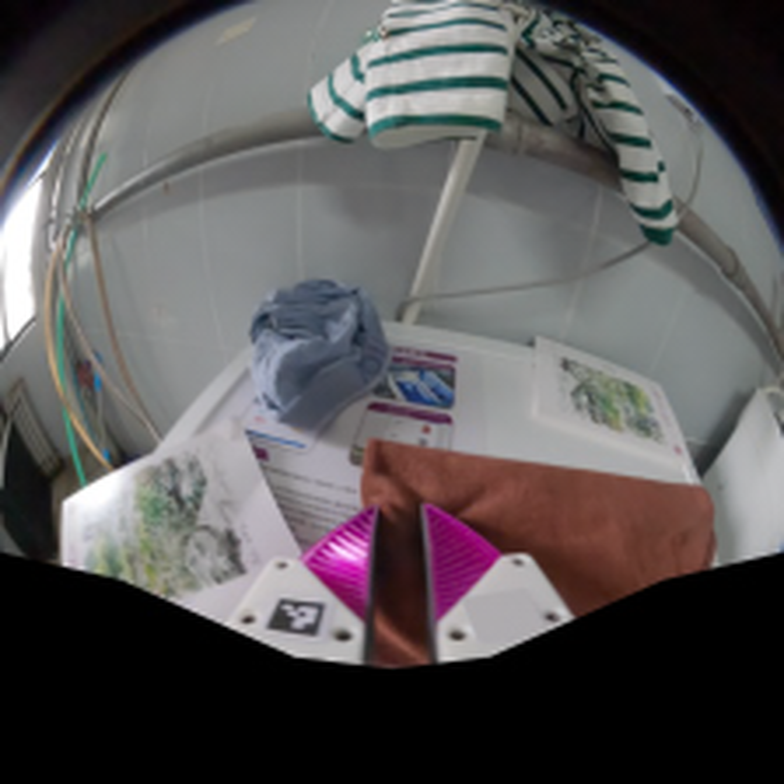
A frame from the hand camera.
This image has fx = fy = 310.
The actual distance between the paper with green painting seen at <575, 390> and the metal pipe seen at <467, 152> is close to 0.28 m.
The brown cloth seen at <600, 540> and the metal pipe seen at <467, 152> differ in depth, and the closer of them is the brown cloth.
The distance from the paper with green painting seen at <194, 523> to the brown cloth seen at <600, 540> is 0.29 m.
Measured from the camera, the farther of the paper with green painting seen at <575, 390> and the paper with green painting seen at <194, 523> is the paper with green painting seen at <575, 390>.
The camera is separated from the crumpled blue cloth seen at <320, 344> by 0.28 m.
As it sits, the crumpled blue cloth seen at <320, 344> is 0.06 m tall.
